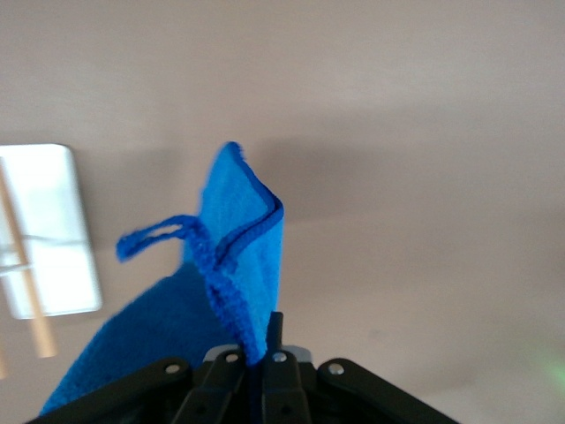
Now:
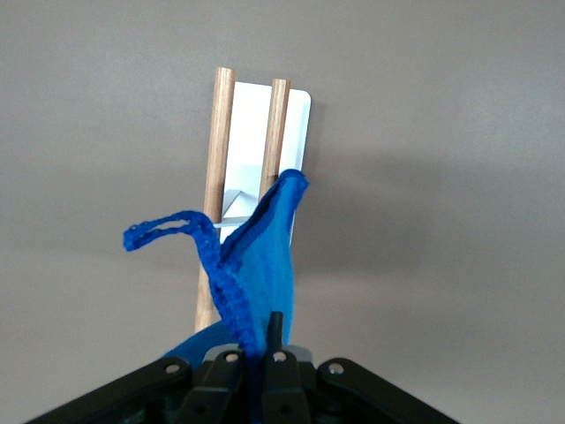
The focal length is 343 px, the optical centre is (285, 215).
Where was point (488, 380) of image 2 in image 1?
[296, 334]
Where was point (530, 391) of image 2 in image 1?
[329, 333]
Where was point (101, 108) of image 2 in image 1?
out of view
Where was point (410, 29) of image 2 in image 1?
[138, 79]
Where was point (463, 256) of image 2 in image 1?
hidden
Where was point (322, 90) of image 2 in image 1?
[79, 140]
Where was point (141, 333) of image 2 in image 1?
out of view
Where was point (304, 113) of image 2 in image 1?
[68, 162]
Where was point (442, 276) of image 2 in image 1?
hidden
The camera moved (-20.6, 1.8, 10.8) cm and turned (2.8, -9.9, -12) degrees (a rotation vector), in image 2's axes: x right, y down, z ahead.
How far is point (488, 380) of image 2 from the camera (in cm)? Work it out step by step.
In image 1: (296, 334)
Lens distortion: small
Corrected for the turn = (296, 334) rotated by (-2.8, 9.9, 12) degrees = (329, 361)
Disparity in x = 329 − 488 = -159 px
Pixels from centre = 329 − 285 = 44 px
Depth = (focal length × move right − pixels from centre × move ahead) ÷ disparity = (343 × (-20.6) − 44 × 10.8) ÷ (-159) = (-7065.8 − 475.2) ÷ (-159) = -7541 ÷ (-159) = 47.4 cm
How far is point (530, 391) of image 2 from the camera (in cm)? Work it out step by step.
In image 1: (329, 333)
Lens distortion: small
Corrected for the turn = (329, 333) rotated by (-2.8, 9.9, 12) degrees = (363, 369)
Disparity in x = 363 − 530 = -167 px
Pixels from centre = 363 − 285 = 78 px
Depth = (focal length × move right − pixels from centre × move ahead) ÷ disparity = (343 × (-20.6) − 78 × 10.8) ÷ (-167) = (-7065.8 − 842.4) ÷ (-167) = -7908.2 ÷ (-167) = 47.4 cm
